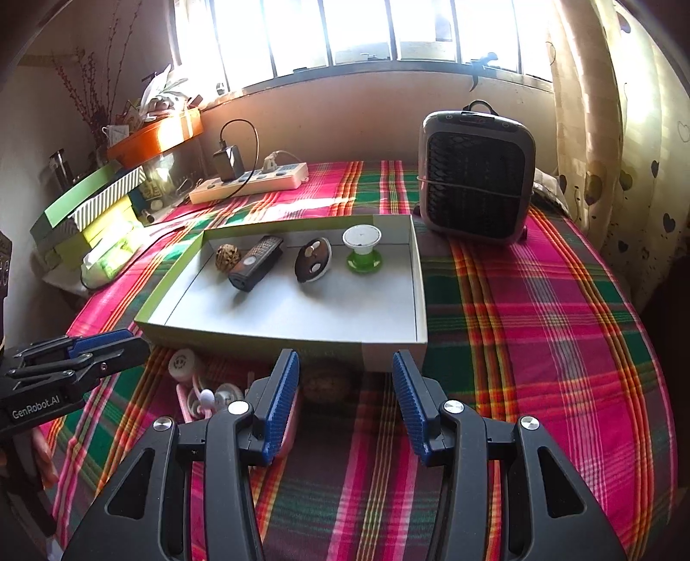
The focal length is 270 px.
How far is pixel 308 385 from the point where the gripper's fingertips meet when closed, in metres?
0.034

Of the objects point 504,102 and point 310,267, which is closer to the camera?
point 310,267

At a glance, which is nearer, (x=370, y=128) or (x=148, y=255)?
(x=148, y=255)

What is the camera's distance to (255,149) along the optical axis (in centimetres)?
58.3

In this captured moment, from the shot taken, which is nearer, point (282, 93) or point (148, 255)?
point (148, 255)

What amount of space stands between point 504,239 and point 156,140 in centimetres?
67.3

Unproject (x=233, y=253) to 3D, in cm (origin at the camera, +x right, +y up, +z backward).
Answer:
(-11.6, 3.8, -26.3)

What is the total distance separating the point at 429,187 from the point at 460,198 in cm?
3.3

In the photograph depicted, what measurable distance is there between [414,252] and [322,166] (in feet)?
1.241

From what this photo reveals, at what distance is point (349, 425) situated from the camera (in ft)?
0.481

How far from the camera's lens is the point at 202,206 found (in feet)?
1.523

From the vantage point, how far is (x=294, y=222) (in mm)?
267

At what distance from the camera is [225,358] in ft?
0.621

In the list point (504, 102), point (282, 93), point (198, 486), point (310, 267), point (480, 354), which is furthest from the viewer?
point (282, 93)

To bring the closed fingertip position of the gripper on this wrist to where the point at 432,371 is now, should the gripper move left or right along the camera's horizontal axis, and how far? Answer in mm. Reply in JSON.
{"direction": "right", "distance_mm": 58}

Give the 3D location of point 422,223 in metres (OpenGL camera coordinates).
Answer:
(0.092, 0.076, -0.292)

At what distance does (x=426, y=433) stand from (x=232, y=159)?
530 mm

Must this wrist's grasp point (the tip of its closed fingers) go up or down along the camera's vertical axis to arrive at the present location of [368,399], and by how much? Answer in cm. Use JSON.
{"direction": "down", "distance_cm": 3.3}

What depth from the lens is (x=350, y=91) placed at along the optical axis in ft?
1.498

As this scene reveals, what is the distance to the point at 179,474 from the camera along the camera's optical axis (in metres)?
0.052

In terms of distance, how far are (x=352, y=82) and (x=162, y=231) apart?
492 mm

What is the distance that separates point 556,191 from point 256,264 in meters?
0.440

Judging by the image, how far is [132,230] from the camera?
36.1cm

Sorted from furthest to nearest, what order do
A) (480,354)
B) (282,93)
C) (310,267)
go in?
(282,93)
(310,267)
(480,354)

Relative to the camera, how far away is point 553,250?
23.7 cm

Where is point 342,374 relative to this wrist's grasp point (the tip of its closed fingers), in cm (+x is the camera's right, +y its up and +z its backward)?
(-0.2, -1.4, -2.3)

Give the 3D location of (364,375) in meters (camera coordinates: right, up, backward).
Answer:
(0.014, -0.057, -0.170)
